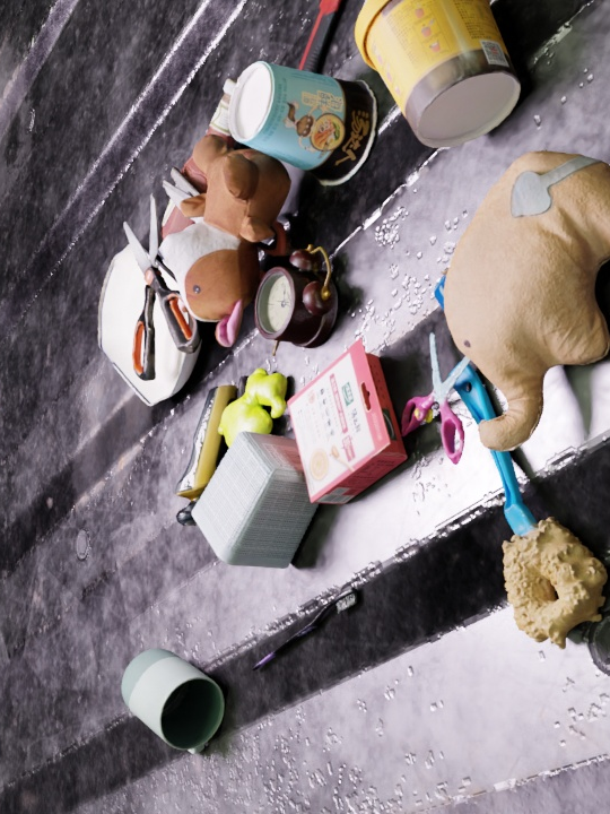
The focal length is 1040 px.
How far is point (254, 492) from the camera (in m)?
1.01
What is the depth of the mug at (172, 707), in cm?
116.9
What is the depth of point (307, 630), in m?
1.03
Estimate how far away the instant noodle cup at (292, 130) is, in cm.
103.6
